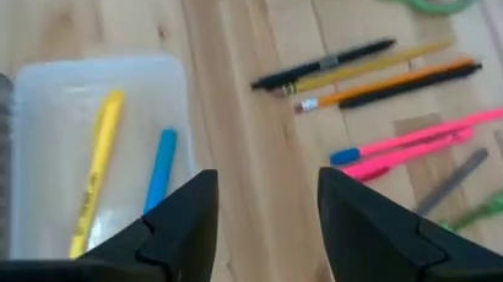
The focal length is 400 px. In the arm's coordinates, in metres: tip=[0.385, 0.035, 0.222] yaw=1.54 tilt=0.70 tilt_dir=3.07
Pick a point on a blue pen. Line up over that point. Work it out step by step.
Blue pen: at (167, 145)
Going straight down, the gripper lands at: (239, 239)
Offset right in the picture ≈ -0.059 m
Offset up in the picture ≈ 0.074 m
Picture right, in the arm's axes = (cos(yaw), sin(yaw)) = (cos(1.54), sin(1.54)) = (0.031, 1.000)
Picture up, in the arm's axes = (-sin(yaw), cos(yaw)) = (-1.000, 0.031)
Move = offset right · picture right + offset up · picture up = -0.059 · (0.031, 1.000) + 0.074 · (-1.000, 0.031) = (-0.076, -0.057) m
New position = tip + move = (0.385, 0.035) + (-0.076, -0.057) = (0.309, -0.022) m
Length of the move = √((-0.076)² + (-0.057)²) = 0.095 m
Lined up before the move (within 0.02 m)? 0.095 ≥ 0.02, so no
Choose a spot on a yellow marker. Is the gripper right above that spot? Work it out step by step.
Yellow marker: at (107, 115)
Going straight down, the gripper lands at: (239, 239)
Offset right in the picture ≈ -0.109 m
Offset up in the picture ≈ 0.098 m
Picture right, in the arm's axes = (cos(yaw), sin(yaw)) = (cos(1.54), sin(1.54)) = (0.031, 1.000)
Picture up, in the arm's axes = (-sin(yaw), cos(yaw)) = (-1.000, 0.031)
Move = offset right · picture right + offset up · picture up = -0.109 · (0.031, 1.000) + 0.098 · (-1.000, 0.031) = (-0.101, -0.106) m
New position = tip + move = (0.385, 0.035) + (-0.101, -0.106) = (0.284, -0.071) m
Length of the move = √((-0.101)² + (-0.106)²) = 0.146 m
Lined up (within 0.02 m)? 0.146 ≥ 0.02, so no
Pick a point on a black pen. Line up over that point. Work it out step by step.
Black pen: at (274, 80)
Going straight down, the gripper lands at: (239, 239)
Offset right in the picture ≈ 0.032 m
Offset up in the picture ≈ 0.136 m
Picture right, in the arm's axes = (cos(yaw), sin(yaw)) = (cos(1.54), sin(1.54)) = (0.031, 1.000)
Picture up, in the arm's axes = (-sin(yaw), cos(yaw)) = (-1.000, 0.031)
Move = offset right · picture right + offset up · picture up = 0.032 · (0.031, 1.000) + 0.136 · (-1.000, 0.031) = (-0.135, 0.036) m
New position = tip + move = (0.385, 0.035) + (-0.135, 0.036) = (0.250, 0.071) m
Length of the move = √((-0.135)² + 0.036²) = 0.140 m
Lined up before the move (within 0.02 m)? 0.140 ≥ 0.02, so no
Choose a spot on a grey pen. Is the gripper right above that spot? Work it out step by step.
Grey pen: at (450, 183)
Going straight down, the gripper lands at: (239, 239)
Offset right in the picture ≈ 0.185 m
Offset up in the picture ≈ 0.047 m
Picture right, in the arm's axes = (cos(yaw), sin(yaw)) = (cos(1.54), sin(1.54)) = (0.031, 1.000)
Picture up, in the arm's axes = (-sin(yaw), cos(yaw)) = (-1.000, 0.031)
Move = offset right · picture right + offset up · picture up = 0.185 · (0.031, 1.000) + 0.047 · (-1.000, 0.031) = (-0.041, 0.186) m
New position = tip + move = (0.385, 0.035) + (-0.041, 0.186) = (0.344, 0.221) m
Length of the move = √((-0.041)² + 0.186²) = 0.190 m
Lined up (within 0.02 m)? 0.190 ≥ 0.02, so no
